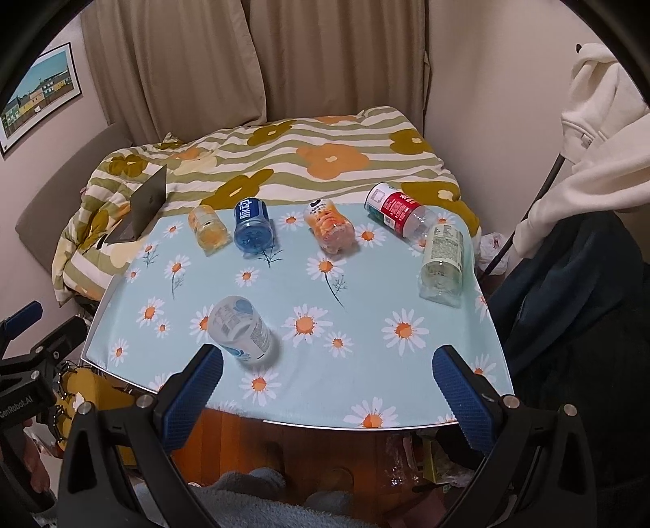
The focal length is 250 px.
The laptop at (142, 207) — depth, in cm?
Its depth is about 76.2 centimetres.

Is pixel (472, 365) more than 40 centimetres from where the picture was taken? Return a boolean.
False

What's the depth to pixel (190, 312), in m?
I'd say 0.360 metres.

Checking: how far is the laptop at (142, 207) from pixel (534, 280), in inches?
My estimate is 45.6 inches.

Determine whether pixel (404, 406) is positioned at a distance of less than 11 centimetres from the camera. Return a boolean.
False

